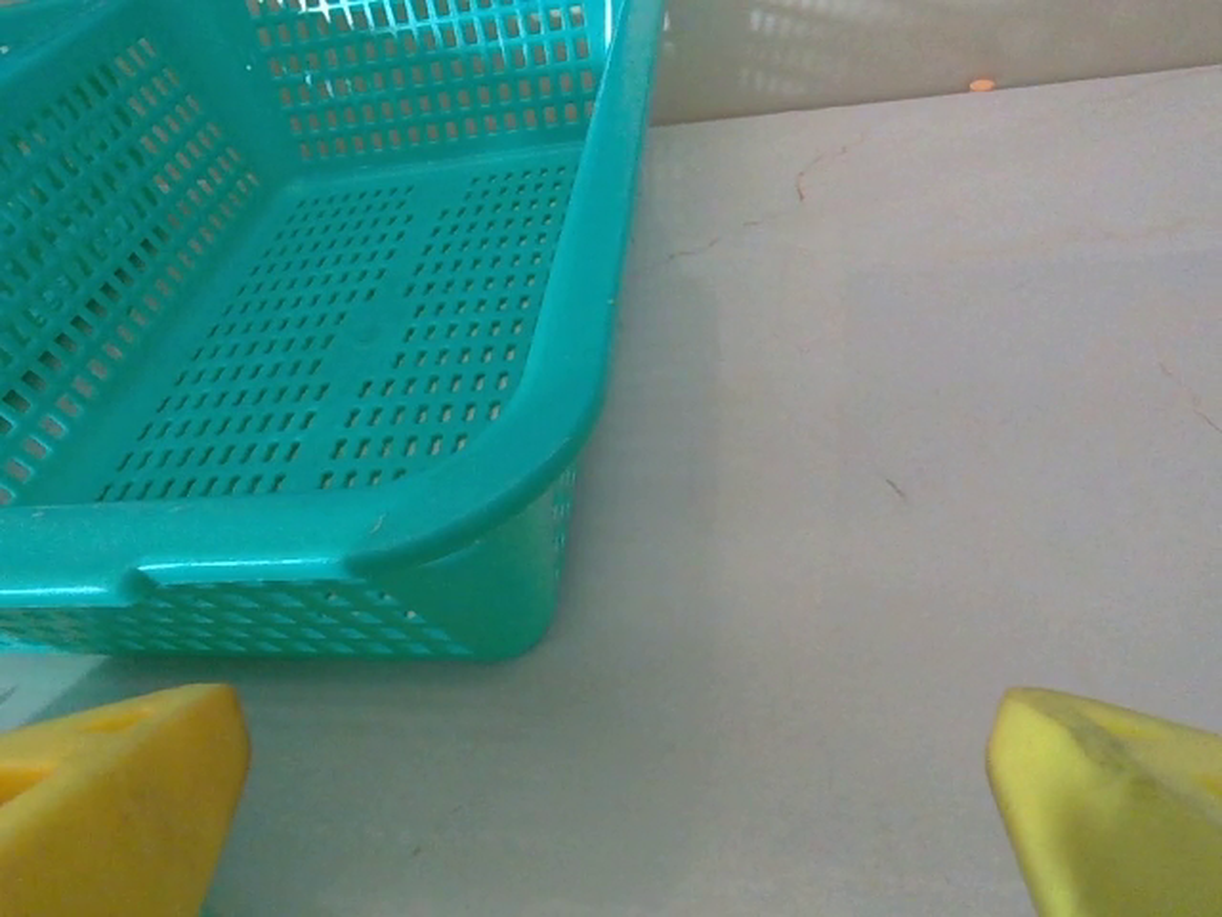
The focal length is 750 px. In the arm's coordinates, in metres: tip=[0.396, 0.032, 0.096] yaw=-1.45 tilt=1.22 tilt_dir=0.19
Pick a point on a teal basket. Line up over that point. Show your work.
Teal basket: at (316, 234)
Spot straight below the gripper: (683, 894)
Offset right in the image ≈ -0.165 m
Offset up in the image ≈ 0.292 m
Image right, in the arm's axes = (cos(yaw), sin(yaw)) = (cos(-1.45), sin(-1.45)) = (0.121, -0.993)
Image up, in the arm's axes = (-sin(yaw), cos(yaw)) = (0.993, 0.121)
Move = offset right · image right + offset up · image up = -0.165 · (0.121, -0.993) + 0.292 · (0.993, 0.121) = (0.270, 0.199) m
Target = tip + move = (0.396, 0.032) + (0.270, 0.199) = (0.666, 0.231) m
Distance to move = √(0.270² + 0.199²) = 0.335 m
Already lined up (within 0.02 m)? 0.335 ≥ 0.02, so no
